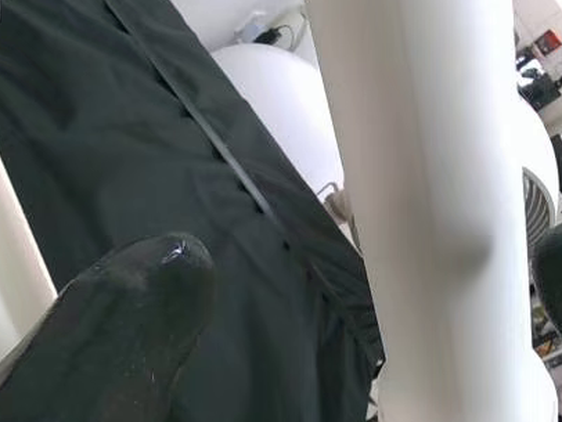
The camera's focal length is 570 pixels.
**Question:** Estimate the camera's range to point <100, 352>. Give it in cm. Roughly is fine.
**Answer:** 7 cm

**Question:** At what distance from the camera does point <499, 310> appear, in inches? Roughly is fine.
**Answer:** 4 in

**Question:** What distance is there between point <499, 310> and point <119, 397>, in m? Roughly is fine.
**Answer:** 0.07 m

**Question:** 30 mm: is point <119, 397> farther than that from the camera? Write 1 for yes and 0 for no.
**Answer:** 1

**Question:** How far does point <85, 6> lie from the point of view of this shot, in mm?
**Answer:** 460 mm

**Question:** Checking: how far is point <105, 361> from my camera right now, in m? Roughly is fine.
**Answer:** 0.07 m

